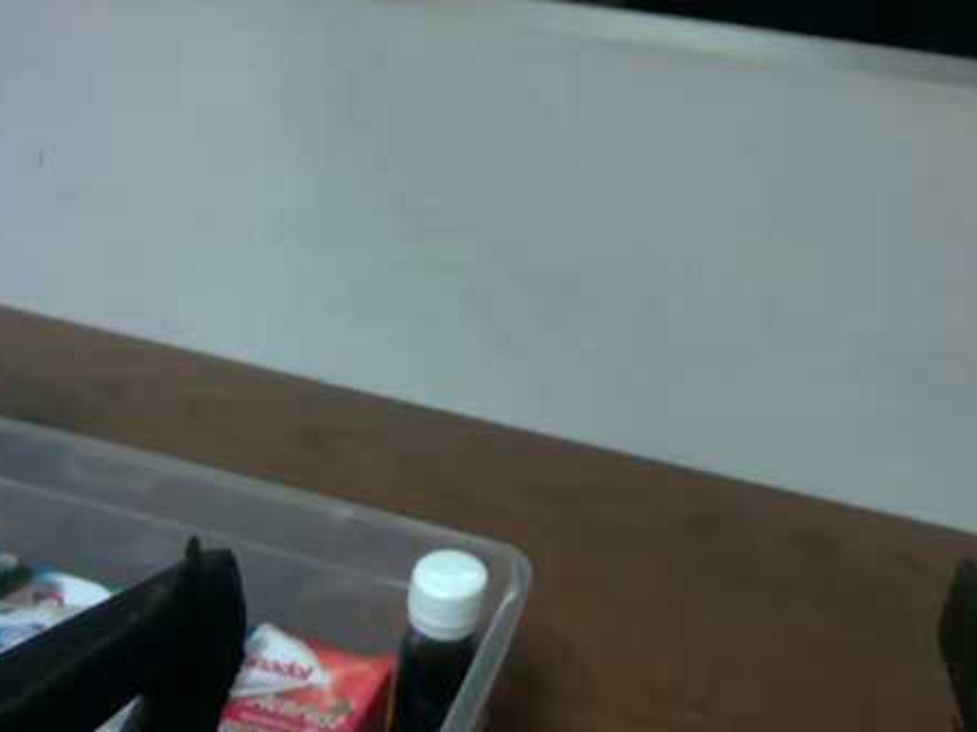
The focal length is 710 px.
(1) how much further forward from the jaw tips to the container at pixel x=90, y=506
Solution: 222 mm
(2) Sideways and up-down adjustment to point the claw at the red packet at pixel x=308, y=696?
Solution: 124 mm to the left; 191 mm down
(3) How far ahead along the tool axis is the bottle at pixel x=450, y=571 from the TCP?
Solution: 146 mm
(4) Is the bottle at pixel x=450, y=571 right of the gripper or left of it?
Solution: Left
(5) What forward advance puts the fingertips level with the red packet at pixel x=308, y=696?
Solution: 143 mm
(6) The container at pixel x=90, y=506, relative to the gripper: left side or right side?
Solution: Left
